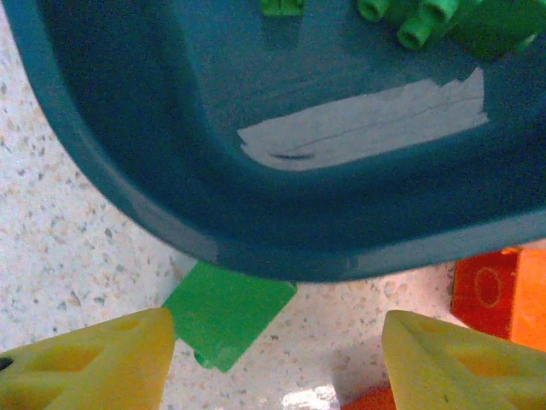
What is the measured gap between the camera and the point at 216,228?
0.190 feet

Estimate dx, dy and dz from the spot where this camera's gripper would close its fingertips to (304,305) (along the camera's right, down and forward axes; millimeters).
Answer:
(11, 3, 31)

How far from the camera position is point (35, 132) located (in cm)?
12.1

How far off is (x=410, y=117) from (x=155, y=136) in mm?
86

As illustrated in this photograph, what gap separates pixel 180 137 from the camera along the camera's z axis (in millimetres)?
97

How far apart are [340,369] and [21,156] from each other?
14.3 centimetres

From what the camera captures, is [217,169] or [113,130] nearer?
[113,130]

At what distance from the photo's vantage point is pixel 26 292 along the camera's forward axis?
125mm

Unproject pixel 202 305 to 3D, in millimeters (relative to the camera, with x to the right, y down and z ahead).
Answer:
(-23, 33, 109)

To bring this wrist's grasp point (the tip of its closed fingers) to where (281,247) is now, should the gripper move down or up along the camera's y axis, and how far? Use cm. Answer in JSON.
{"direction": "up", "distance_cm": 2.7}

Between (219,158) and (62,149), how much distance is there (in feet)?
0.20

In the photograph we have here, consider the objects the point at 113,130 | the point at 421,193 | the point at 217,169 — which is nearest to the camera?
the point at 113,130

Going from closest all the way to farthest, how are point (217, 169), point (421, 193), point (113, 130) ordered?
point (113, 130) < point (421, 193) < point (217, 169)

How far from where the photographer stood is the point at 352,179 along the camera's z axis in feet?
0.38

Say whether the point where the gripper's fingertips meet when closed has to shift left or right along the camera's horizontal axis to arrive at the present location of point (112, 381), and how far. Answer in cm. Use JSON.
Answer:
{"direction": "left", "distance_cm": 3.2}

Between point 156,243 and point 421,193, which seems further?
point 156,243

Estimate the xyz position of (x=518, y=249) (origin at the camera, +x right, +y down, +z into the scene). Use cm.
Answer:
(6.9, 1.3, 9.3)

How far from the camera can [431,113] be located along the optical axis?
0.380ft

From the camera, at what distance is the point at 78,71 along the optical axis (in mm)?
59

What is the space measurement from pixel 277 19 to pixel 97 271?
0.367 ft

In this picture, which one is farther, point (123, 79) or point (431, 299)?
point (431, 299)

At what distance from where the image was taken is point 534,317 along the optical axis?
0.09 meters

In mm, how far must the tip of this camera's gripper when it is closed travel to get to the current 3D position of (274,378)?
46

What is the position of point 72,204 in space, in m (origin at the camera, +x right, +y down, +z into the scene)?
(-0.074, 0.000, 0.122)

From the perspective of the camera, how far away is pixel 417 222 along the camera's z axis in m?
0.06

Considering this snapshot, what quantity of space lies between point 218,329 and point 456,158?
97 mm

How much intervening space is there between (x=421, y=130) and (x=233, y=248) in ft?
0.30
